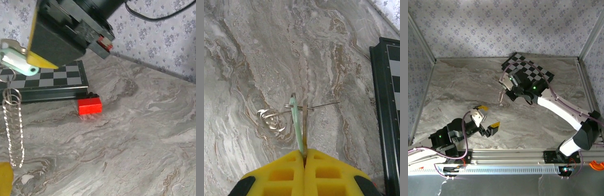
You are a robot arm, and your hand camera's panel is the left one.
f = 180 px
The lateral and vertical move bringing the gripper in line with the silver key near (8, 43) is 101 millimeters to the left and 46 millimeters up.
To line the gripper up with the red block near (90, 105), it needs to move 34 millimeters to the left.
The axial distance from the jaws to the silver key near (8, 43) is 131 millimeters.
